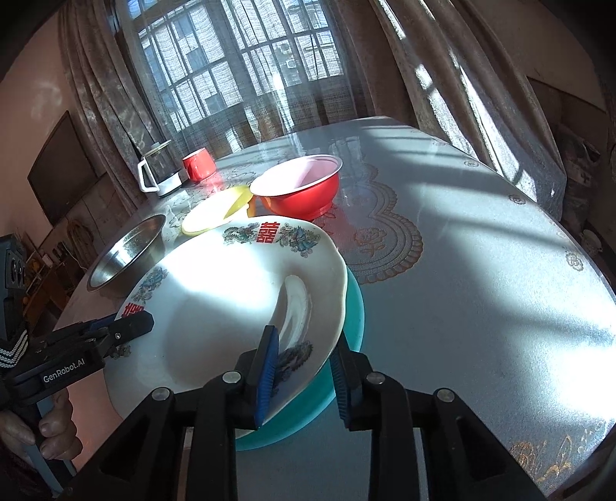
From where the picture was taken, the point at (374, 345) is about 5.8 inches away.
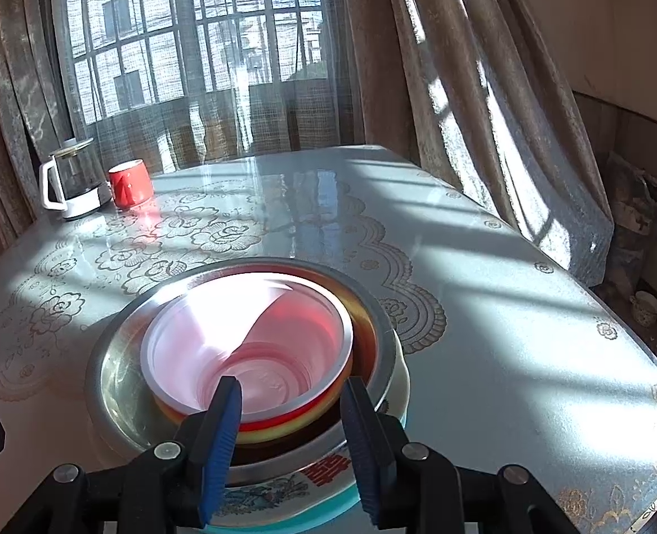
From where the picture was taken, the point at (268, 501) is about 5.0 inches away.
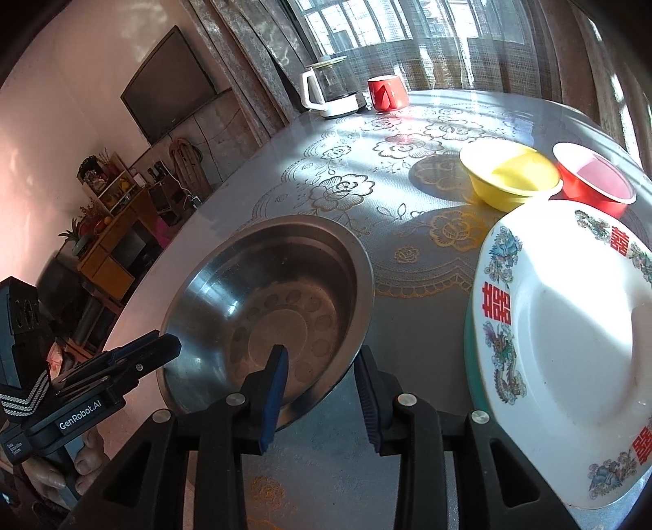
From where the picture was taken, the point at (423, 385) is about 5.4 inches away.
